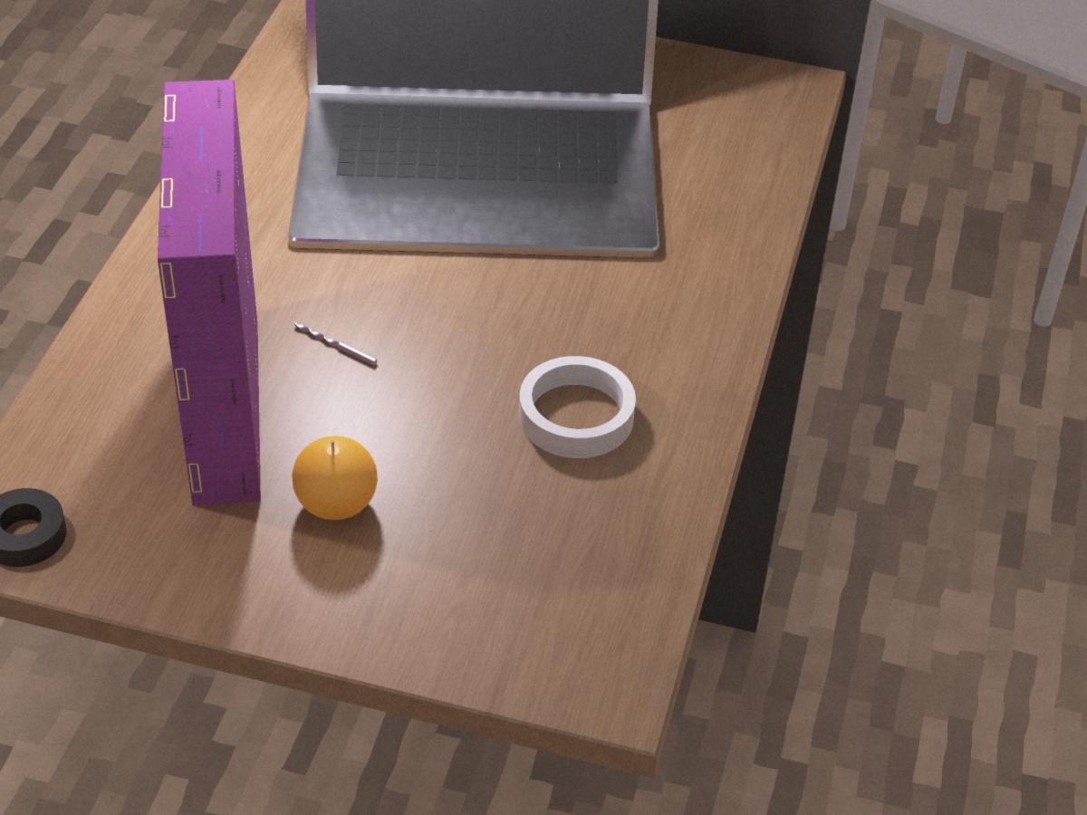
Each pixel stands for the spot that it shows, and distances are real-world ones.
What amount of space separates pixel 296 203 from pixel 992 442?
1.458 metres

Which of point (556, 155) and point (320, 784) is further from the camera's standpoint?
point (320, 784)

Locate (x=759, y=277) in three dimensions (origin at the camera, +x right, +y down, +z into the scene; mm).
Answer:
(195, -118, 1744)

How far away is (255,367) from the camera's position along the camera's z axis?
1.585 m

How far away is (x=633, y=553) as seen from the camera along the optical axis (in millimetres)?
1507

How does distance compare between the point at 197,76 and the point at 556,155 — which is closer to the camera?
the point at 556,155

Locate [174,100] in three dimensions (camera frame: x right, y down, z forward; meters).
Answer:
(-0.282, -0.234, 1.472)

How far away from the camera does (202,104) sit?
1470 millimetres

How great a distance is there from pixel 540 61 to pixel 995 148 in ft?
5.685

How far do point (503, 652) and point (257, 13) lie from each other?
2433mm

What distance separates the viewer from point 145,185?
10.684ft

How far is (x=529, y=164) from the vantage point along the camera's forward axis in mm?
1827

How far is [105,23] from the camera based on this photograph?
3585 mm

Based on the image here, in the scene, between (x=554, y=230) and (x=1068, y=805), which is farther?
(x=1068, y=805)

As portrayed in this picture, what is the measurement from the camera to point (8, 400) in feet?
9.472

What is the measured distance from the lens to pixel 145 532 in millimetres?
1506

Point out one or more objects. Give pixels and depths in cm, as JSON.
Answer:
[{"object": "box", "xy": [209, 291], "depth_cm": 137.0}]

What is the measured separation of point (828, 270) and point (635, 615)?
1786 millimetres
